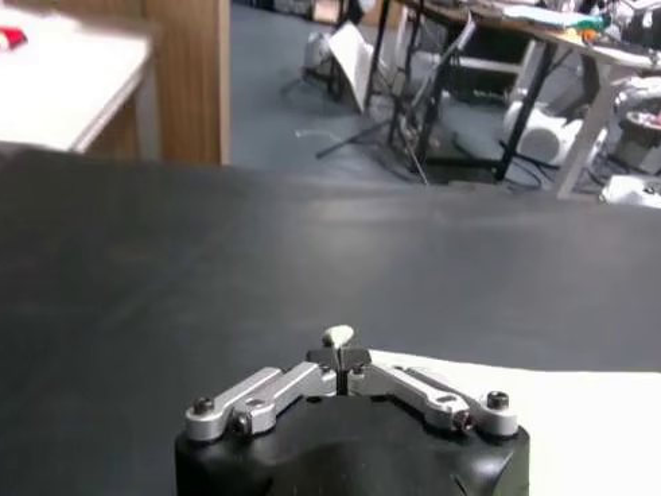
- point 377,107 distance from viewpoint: 122.2 inches.
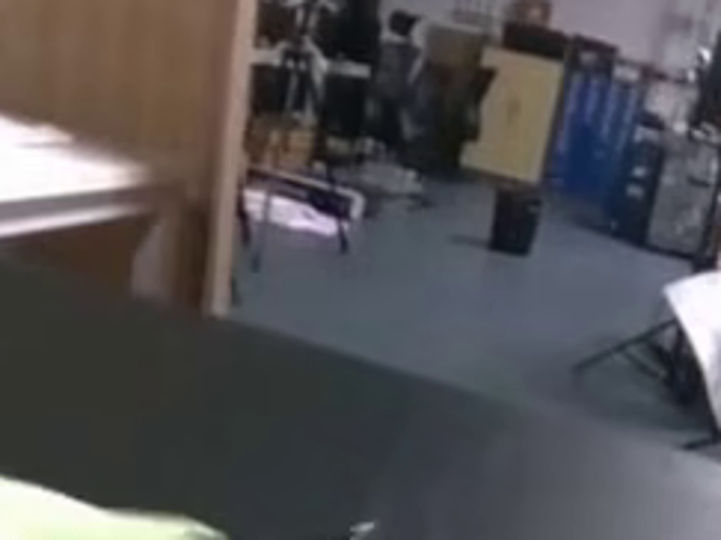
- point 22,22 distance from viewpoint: 62.8 inches.
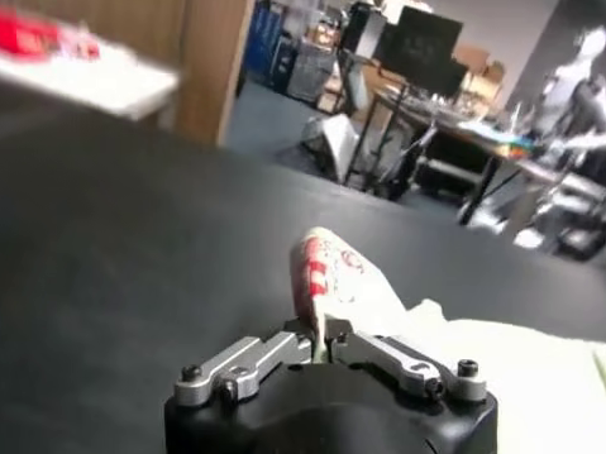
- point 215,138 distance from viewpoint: 40.1 inches.
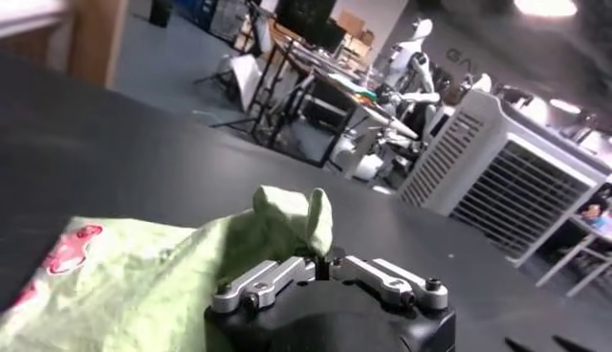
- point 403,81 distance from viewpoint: 111.4 inches.
